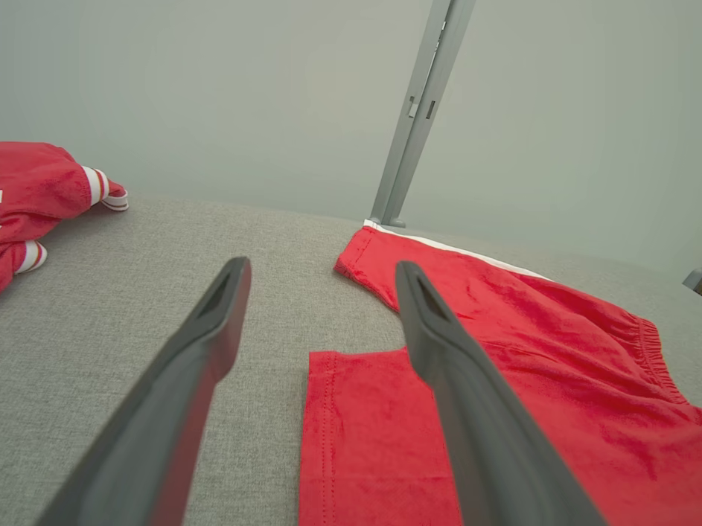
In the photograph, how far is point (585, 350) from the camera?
0.304 meters

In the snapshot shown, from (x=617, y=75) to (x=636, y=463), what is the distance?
70.3cm

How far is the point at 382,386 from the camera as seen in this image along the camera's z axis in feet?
0.765

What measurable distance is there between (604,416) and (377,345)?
0.161 metres

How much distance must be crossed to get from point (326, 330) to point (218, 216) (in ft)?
0.621

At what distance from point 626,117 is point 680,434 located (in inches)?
26.92

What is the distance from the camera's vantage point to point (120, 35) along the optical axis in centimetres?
45.1

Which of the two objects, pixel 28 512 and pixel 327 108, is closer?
pixel 28 512

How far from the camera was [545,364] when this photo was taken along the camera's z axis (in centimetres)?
27.8

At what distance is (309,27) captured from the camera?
530mm

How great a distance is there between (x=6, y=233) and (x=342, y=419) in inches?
9.95

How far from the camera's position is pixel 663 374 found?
310 millimetres

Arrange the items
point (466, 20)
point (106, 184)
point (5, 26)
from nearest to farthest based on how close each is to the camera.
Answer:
point (106, 184) → point (5, 26) → point (466, 20)

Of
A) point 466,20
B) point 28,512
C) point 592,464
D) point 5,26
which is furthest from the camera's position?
point 466,20

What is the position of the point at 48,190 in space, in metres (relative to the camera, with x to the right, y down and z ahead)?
(-0.226, -0.054, 0.243)

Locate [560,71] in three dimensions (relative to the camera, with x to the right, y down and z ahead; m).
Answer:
(0.370, -0.338, 0.659)

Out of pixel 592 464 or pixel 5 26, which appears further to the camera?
pixel 5 26

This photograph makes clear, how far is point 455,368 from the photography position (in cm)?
7.8

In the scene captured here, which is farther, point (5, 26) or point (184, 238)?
point (5, 26)

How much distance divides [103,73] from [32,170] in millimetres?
324

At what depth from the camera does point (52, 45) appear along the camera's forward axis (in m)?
0.431

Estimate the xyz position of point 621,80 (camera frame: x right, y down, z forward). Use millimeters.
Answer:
(488, -330, 677)

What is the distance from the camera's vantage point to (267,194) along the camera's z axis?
0.672 m
